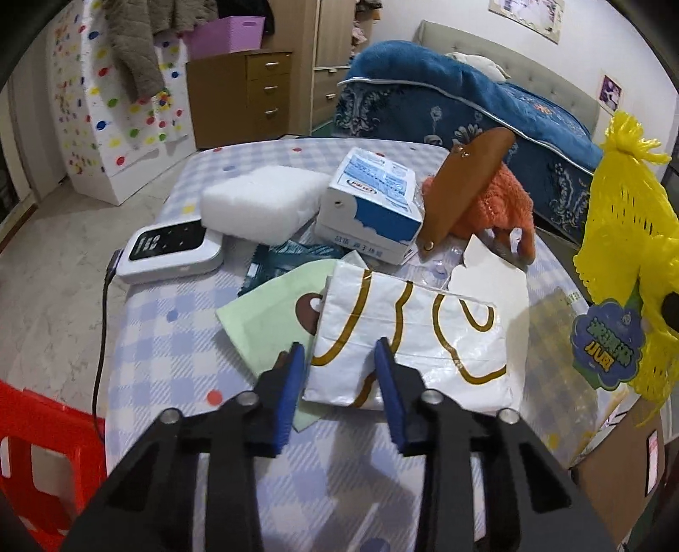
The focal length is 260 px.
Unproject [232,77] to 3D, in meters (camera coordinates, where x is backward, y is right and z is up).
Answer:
(-0.904, -0.527, 1.035)

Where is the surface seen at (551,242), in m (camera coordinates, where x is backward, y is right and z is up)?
(-0.558, 0.611, 0.127)

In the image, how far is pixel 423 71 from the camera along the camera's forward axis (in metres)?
0.37

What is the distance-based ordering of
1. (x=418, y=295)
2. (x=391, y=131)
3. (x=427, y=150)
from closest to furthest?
(x=418, y=295), (x=427, y=150), (x=391, y=131)

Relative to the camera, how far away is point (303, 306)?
138 mm

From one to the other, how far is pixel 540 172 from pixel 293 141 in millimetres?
542

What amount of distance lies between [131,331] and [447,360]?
206 millimetres

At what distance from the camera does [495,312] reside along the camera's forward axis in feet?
0.50

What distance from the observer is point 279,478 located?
0.329 ft

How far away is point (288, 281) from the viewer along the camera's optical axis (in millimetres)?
145

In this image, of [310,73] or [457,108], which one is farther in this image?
[310,73]

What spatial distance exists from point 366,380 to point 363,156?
190 mm

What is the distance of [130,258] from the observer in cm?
15.9

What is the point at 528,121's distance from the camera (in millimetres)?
360

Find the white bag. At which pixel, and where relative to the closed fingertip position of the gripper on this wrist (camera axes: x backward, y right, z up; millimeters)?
[416,336], offset (-3, 42, 9)

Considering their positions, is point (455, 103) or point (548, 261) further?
point (455, 103)

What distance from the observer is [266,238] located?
16.1 centimetres

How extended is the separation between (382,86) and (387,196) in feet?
1.51
